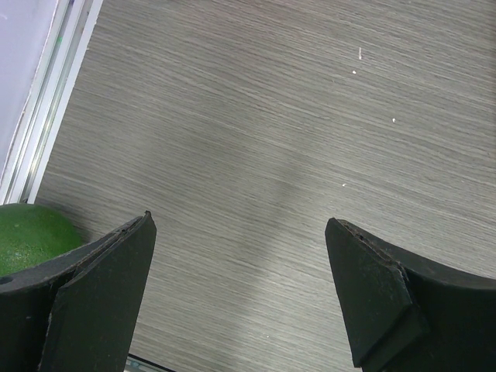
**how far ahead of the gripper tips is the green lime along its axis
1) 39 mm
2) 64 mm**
1

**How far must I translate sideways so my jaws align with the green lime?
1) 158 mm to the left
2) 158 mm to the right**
1

